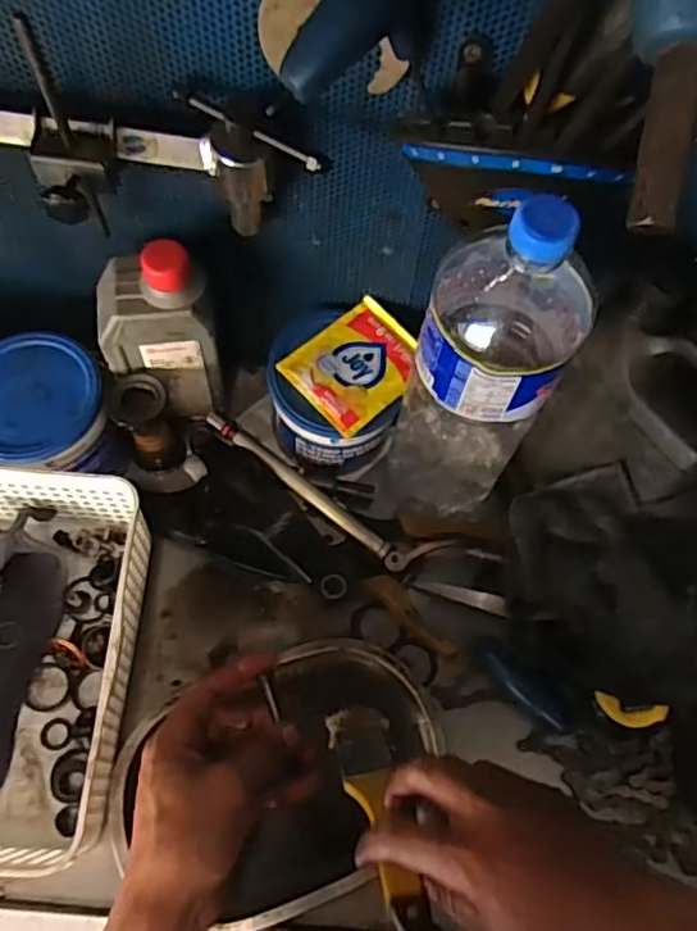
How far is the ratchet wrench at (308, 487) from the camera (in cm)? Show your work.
Opposite edges: (209, 414), (393, 557)
Physical size across the view ≈ 18.4 cm
Size in pixels = √((393 − 209)² + (557 − 414)²) = 233 px
Focal length ≈ 720 px
Depth = focal length × physical size ÷ size in pixels = 720 × 18.4 ÷ 233 = 56.9 cm
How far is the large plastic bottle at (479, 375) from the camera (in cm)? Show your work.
Opposite edges: (544, 193), (455, 514)
Physical size across the view ≈ 21.8 cm
Size in pixels = √((544 − 455)² + (514 − 193)²) = 333 px
Depth = focal length × physical size ÷ size in pixels = 720 × 21.8 ÷ 333 = 47.1 cm
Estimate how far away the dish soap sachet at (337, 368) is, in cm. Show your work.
Opposite edges: (310, 405), (404, 328)
Physical size across the view ≈ 9.2 cm
Size in pixels = √((404 − 310)² + (405 − 328)²) = 122 px
Depth = focal length × physical size ÷ size in pixels = 720 × 9.2 ÷ 122 = 54.3 cm
